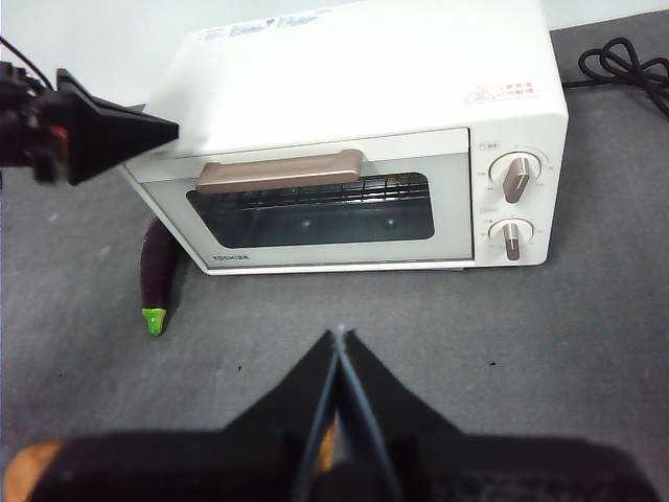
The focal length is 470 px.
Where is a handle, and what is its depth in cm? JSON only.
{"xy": [338, 167], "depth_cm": 34.9}
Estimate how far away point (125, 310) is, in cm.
56.3
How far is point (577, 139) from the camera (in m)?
0.57
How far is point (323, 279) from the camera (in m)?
0.53
